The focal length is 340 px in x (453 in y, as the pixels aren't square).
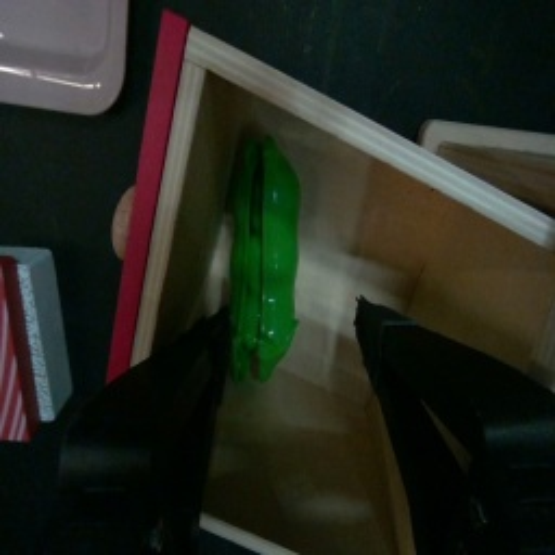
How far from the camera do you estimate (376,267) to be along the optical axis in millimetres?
179

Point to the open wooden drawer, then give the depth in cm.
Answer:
(412,282), 18.0 cm

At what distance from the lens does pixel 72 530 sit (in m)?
0.07

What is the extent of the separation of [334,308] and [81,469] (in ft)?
0.45

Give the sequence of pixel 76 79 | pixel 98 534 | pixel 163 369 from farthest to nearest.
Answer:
pixel 76 79 > pixel 163 369 > pixel 98 534

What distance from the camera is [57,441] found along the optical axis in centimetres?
20.6

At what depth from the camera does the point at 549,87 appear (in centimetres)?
16.0

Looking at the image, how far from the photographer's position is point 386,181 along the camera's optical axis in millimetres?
167

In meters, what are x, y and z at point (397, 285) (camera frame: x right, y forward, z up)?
(0.064, 0.181, -0.003)

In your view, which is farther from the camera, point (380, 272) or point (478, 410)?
point (380, 272)

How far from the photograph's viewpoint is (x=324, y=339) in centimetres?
18.8

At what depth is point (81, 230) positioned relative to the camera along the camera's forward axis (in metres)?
0.17

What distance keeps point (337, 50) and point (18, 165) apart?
15.9cm

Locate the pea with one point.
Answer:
[261,261]

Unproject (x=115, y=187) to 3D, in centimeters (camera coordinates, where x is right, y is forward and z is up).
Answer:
(-8.0, 16.8, 3.4)

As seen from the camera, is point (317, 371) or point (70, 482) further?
point (317, 371)

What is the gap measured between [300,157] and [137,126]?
0.08 metres

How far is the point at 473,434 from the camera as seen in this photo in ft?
0.24

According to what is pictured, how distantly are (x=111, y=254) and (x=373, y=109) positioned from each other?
143 mm
